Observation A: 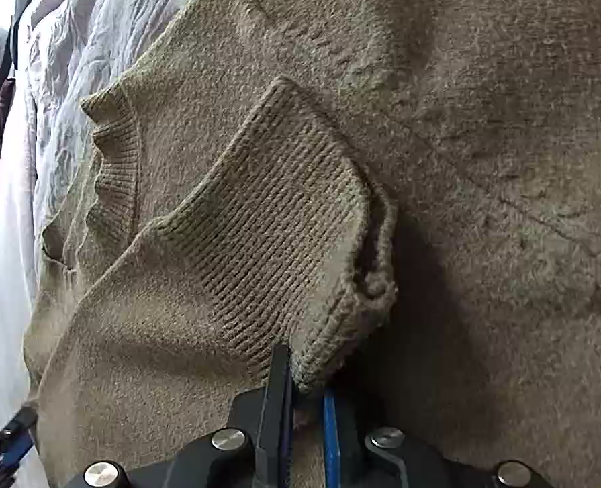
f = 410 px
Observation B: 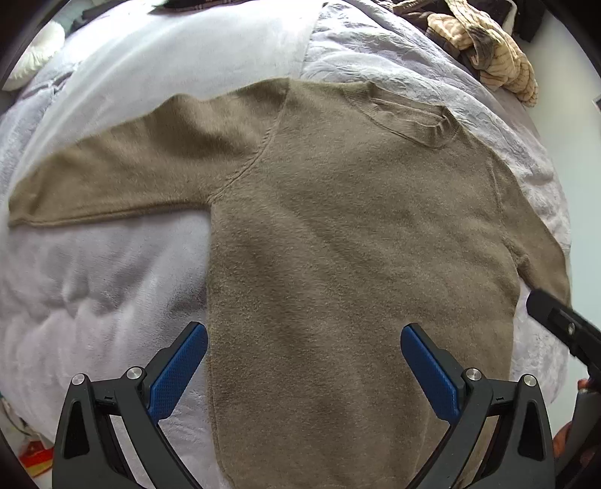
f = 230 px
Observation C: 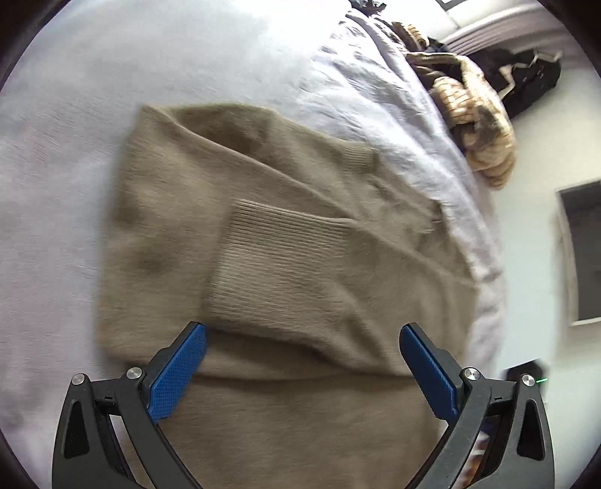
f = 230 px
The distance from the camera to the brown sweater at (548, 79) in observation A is 0.071 m.
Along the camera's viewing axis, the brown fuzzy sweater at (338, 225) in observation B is 0.216 m out.
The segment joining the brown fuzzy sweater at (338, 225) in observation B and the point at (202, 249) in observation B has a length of 0.129 m.
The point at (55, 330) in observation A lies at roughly 0.258 m from the camera.
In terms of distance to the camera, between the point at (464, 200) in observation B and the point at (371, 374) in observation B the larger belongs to the point at (464, 200) in observation B.
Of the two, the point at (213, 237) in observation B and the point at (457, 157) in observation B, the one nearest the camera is the point at (213, 237) in observation B.
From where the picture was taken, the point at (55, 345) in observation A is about 0.259 m away.
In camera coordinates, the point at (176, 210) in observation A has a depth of 0.144 m.
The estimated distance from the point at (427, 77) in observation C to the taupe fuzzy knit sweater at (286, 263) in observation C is 0.652 m.
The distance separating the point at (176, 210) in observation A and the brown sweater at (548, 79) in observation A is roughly 0.124 m.
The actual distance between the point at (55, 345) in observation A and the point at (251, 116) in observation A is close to 0.242 m.
